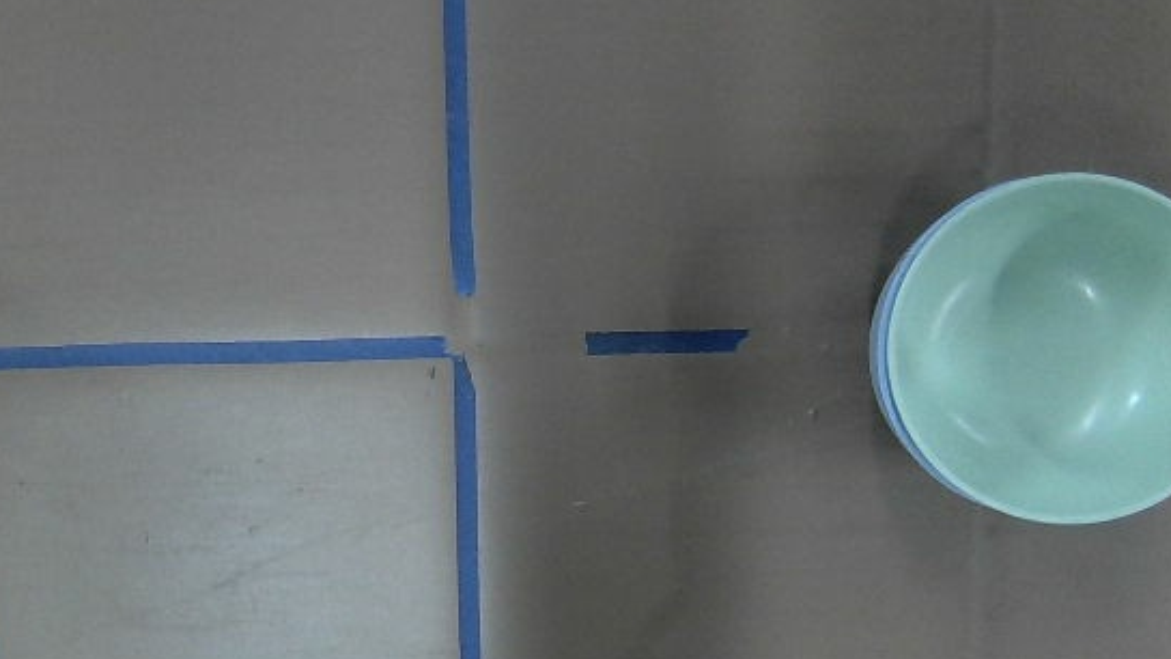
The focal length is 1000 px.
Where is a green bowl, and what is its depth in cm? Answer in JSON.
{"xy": [1025, 354], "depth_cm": 44.5}
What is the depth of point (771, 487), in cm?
46.4
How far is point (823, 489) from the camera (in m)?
0.464
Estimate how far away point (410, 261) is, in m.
0.451
